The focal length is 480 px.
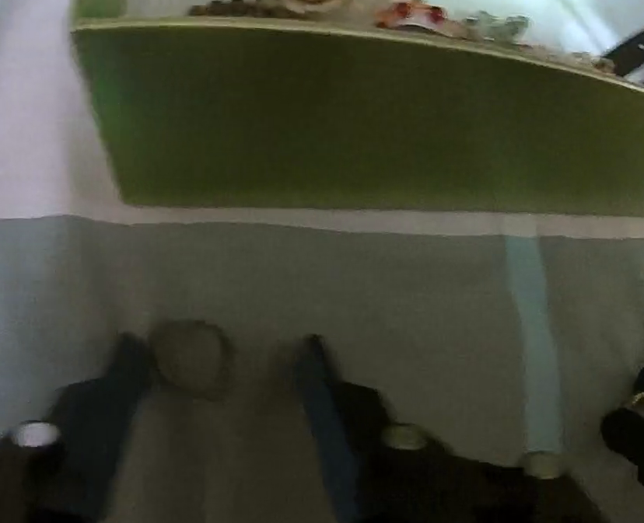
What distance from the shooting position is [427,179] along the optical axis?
13.0 cm

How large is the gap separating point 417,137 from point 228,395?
0.079m

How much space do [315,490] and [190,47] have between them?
0.109 metres

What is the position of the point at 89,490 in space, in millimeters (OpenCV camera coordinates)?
(-36, 39, 66)

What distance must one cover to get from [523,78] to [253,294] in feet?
0.287

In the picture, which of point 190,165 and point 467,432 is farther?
point 467,432

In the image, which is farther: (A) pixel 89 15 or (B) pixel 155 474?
(B) pixel 155 474

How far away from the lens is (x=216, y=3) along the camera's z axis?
0.516 feet

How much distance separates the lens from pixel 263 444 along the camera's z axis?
0.118m

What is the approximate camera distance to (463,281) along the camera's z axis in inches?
5.80

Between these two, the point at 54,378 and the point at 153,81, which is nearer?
the point at 153,81

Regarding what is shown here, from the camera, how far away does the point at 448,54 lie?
0.082m

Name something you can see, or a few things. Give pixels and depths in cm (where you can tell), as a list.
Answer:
- green box [373,120]: 10.1 cm
- plain ring [190,366]

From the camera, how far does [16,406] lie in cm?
10.3

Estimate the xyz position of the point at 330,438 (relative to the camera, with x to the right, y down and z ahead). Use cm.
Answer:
(0.3, 3.5, 9.1)

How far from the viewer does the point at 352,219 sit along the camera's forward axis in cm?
14.5

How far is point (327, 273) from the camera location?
13.7 centimetres

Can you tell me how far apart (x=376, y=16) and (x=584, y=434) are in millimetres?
172
